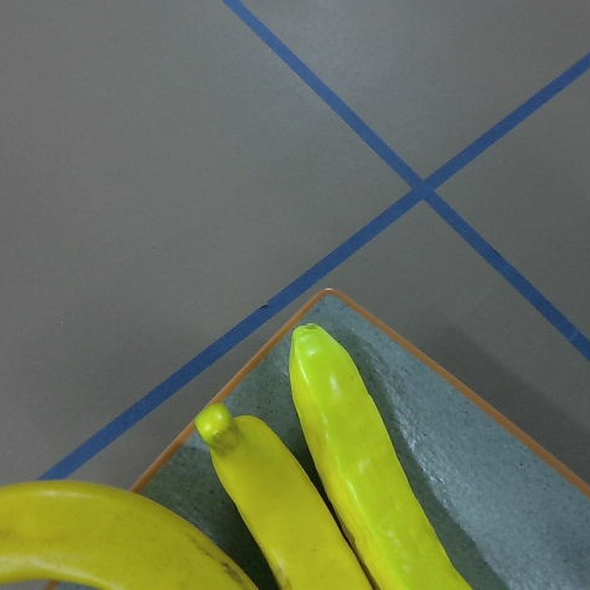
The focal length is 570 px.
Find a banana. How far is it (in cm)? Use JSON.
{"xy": [285, 513], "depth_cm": 24.3}
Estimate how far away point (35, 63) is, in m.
0.420
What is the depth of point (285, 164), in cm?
39.7
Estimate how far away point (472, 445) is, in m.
0.279
